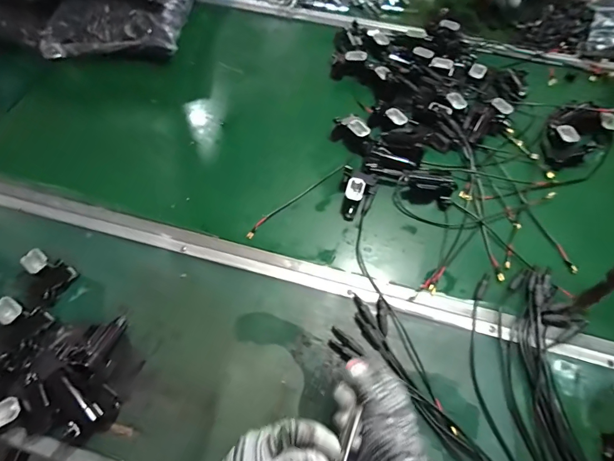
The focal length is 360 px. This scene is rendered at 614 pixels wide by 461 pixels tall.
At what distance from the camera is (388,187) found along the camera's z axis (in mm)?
619

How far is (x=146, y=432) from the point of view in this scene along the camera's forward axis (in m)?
0.436

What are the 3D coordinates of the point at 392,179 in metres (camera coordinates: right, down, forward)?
(0.144, -0.085, 0.609)

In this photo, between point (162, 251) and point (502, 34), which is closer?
point (162, 251)

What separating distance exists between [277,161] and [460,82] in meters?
0.421

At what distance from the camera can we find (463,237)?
0.579 metres

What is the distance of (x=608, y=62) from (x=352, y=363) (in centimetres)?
89.3

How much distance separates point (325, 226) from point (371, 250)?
8.2 cm

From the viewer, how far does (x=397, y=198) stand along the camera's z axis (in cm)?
61.6

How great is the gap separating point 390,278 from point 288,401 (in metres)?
0.223

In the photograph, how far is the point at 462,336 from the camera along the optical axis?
1.622ft

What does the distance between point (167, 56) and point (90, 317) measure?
0.558 meters

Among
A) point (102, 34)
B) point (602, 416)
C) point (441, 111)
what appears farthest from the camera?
point (102, 34)

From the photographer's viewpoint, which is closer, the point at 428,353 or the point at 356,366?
the point at 356,366

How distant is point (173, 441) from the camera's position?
1.410 feet

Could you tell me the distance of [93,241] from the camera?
574 mm

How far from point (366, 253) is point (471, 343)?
18.9cm

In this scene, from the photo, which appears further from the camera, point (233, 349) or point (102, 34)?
point (102, 34)

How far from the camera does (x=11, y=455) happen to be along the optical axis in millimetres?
919

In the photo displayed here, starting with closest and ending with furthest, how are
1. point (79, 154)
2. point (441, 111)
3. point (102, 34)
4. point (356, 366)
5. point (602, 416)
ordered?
point (356, 366), point (602, 416), point (441, 111), point (102, 34), point (79, 154)

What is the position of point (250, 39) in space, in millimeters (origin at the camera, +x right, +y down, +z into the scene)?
(-137, -463, 881)

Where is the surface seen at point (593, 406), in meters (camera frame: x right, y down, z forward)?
(0.359, 0.220, 0.457)

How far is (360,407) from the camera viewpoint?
36.5 cm
